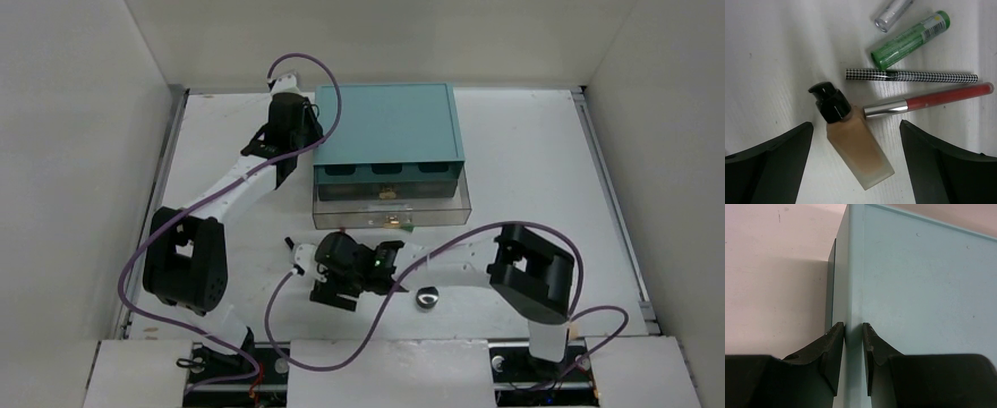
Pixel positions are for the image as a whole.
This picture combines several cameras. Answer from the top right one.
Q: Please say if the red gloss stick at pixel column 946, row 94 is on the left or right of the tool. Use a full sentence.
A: The side of the gripper that the red gloss stick at pixel column 946, row 94 is on is the right.
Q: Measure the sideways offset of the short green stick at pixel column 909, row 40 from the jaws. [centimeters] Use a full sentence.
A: Compared with the fingertips, the short green stick at pixel column 909, row 40 sits off to the side by 4.4 centimeters right.
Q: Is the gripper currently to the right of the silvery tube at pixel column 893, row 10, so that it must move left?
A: no
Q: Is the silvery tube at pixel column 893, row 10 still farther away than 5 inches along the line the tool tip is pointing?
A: no
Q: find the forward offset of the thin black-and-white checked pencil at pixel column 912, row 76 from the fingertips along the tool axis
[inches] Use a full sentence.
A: Measured along the approach axis, the fingertips are short of the thin black-and-white checked pencil at pixel column 912, row 76 by 1.4 inches.
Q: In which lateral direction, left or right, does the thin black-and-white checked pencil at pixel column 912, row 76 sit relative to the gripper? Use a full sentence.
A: In this image, the thin black-and-white checked pencil at pixel column 912, row 76 sits on the gripper's right.
